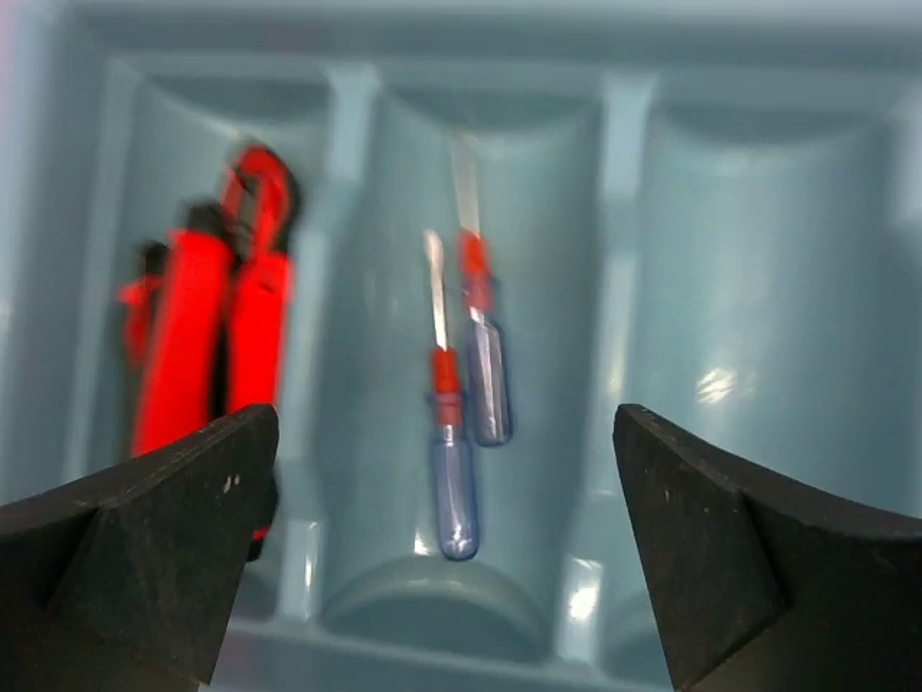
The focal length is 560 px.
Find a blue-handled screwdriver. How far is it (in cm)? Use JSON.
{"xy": [484, 338], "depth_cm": 27.7}
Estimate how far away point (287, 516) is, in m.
0.241
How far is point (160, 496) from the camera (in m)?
0.095
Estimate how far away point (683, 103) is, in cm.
24.4
